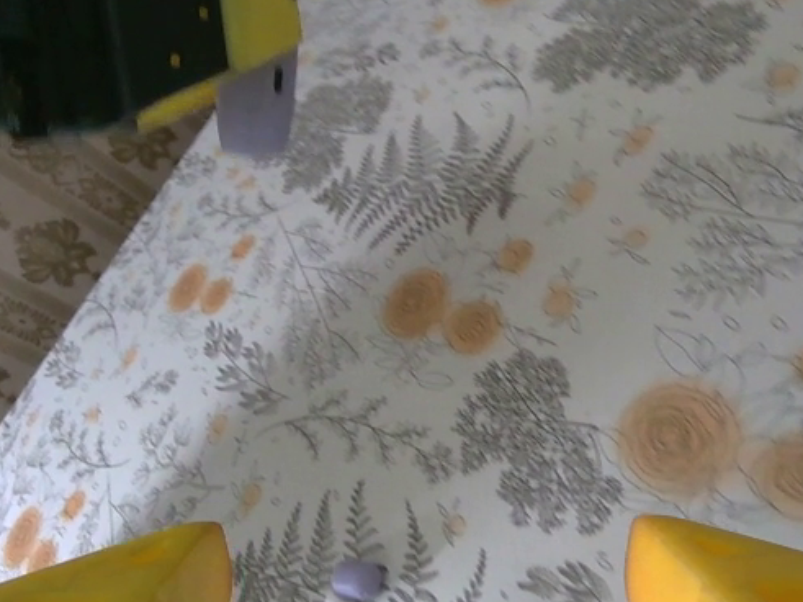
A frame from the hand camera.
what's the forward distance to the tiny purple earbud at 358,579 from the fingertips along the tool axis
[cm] Around 11.7 cm.
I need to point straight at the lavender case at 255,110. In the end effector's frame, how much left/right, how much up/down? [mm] Left: 60 mm and up: 39 mm.
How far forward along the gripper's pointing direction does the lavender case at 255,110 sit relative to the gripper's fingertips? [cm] Around 17.4 cm.
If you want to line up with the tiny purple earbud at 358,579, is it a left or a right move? Left.
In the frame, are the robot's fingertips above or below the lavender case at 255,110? Below.
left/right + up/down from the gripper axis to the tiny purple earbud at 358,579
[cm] Left: 2.5 cm and down: 13.6 cm.
